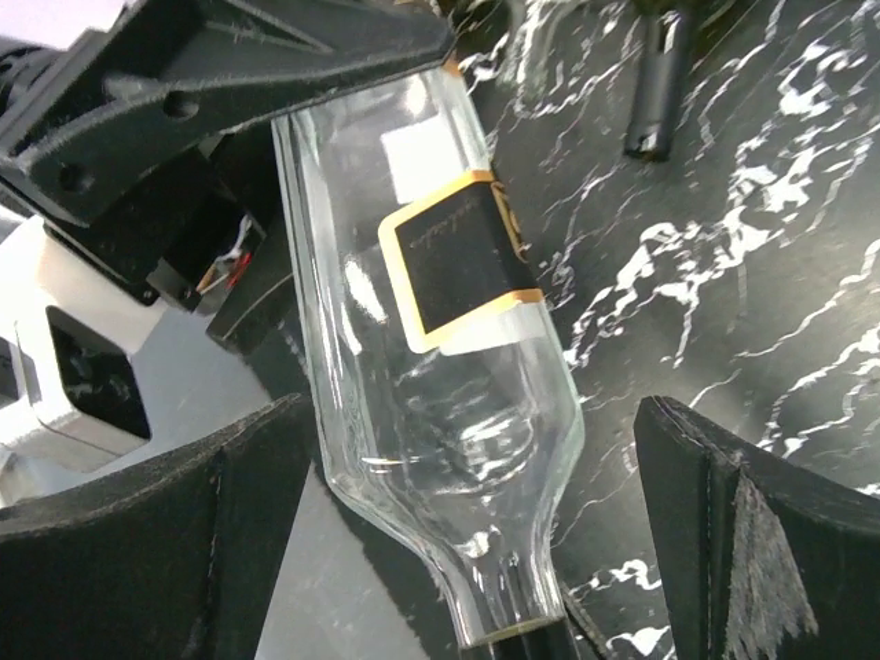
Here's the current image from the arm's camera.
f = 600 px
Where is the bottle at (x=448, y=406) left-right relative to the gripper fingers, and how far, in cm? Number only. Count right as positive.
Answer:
-0.7
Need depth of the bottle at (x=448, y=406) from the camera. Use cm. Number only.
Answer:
14.7
